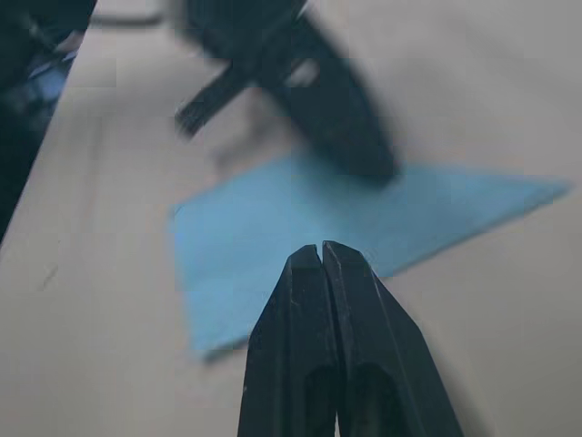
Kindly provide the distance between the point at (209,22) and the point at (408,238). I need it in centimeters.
That's roughly 10.7 cm.
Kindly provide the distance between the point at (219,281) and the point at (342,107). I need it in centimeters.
That's roughly 8.1 cm.
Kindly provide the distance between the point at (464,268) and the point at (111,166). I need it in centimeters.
That's roughly 18.1 cm.
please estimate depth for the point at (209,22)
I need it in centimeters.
13.0 cm.
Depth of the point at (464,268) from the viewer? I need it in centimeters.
Estimated at 11.4 cm.
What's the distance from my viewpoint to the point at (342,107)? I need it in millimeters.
It's about 138 mm away.
